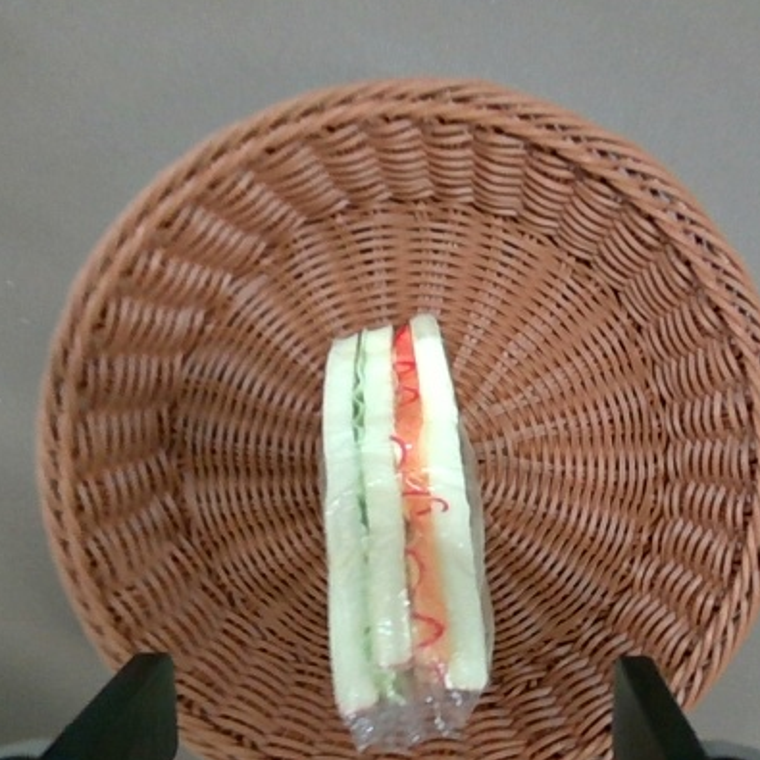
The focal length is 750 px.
Q: How far forward until the jaws are level with the round reddish-brown wicker basket at (162, 343), in millimetres? No need to be exact.
A: Looks like 160 mm.
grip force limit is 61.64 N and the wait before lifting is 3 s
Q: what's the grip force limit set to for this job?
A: 61.64 N
Q: Is the round reddish-brown wicker basket at (162, 343) to your left, gripper-wise? Write 1 for yes and 0 for no.
A: 1
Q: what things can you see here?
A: a wicker basket, a wrapped sandwich, a grey surface and two dark gripper tips.
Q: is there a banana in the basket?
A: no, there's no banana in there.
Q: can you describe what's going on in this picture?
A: a round reddish-brown woven basket sits on a plain grey surface, seen from above. inside it is a sandwich in clear wrapping, with pale bread and layers of green and orange-red filling. two dark gripper tips poke in at the bottom corners.
